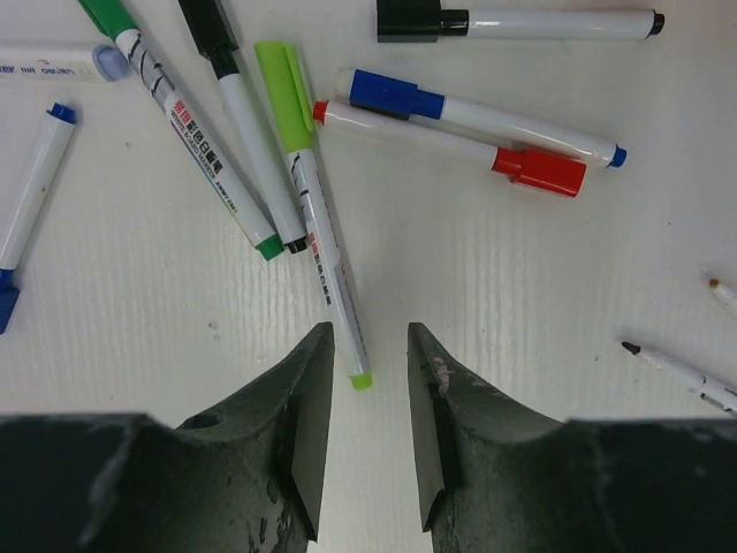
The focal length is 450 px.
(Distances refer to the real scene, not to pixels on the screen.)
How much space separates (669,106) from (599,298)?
7.9cm

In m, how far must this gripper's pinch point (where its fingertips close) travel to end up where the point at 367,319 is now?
0.040

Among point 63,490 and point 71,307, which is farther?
point 71,307

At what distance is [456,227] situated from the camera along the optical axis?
18.1cm

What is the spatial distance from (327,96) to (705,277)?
169 mm

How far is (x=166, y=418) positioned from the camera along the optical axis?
200mm

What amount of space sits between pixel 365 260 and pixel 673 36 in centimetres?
14.4

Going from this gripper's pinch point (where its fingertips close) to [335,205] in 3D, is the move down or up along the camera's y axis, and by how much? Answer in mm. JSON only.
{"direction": "up", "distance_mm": 47}

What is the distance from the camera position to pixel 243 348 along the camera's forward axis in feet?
0.633

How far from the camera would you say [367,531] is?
20.7cm

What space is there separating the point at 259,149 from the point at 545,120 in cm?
11.1

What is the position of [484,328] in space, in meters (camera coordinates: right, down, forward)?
(0.046, 0.022, 0.188)

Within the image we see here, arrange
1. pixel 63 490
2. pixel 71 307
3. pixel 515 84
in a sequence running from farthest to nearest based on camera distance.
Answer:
pixel 71 307 → pixel 515 84 → pixel 63 490

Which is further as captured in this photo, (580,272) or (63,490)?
(580,272)

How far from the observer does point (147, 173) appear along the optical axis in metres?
0.181

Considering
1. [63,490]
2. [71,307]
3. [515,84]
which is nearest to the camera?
[63,490]

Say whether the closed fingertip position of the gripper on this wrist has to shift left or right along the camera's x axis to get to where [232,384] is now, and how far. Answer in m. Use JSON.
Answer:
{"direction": "left", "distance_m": 0.060}

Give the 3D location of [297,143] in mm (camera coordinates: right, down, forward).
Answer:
(-29, -50, 169)

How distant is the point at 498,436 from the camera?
0.063 meters

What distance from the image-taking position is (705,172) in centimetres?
17.5

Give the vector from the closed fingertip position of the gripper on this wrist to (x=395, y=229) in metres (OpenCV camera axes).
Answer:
(0.010, -0.038, 0.033)

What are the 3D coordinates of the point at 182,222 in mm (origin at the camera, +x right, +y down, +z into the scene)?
(-79, -22, 184)

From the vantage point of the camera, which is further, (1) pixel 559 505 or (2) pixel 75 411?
(2) pixel 75 411

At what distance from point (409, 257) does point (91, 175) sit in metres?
0.134

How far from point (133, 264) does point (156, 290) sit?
0.047ft

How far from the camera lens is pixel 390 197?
0.180 meters

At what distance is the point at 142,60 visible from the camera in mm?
165
